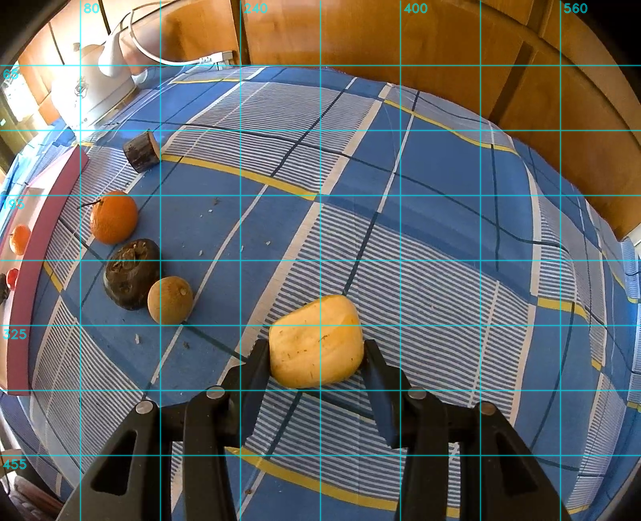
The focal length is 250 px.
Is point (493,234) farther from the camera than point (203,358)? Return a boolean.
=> true
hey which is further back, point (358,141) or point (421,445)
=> point (358,141)
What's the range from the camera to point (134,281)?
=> around 11.5 cm
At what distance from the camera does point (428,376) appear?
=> around 11.6 cm
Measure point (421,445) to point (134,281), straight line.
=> around 15.5 cm
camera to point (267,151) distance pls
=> around 17.4 cm
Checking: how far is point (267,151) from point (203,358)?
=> around 15.6 cm
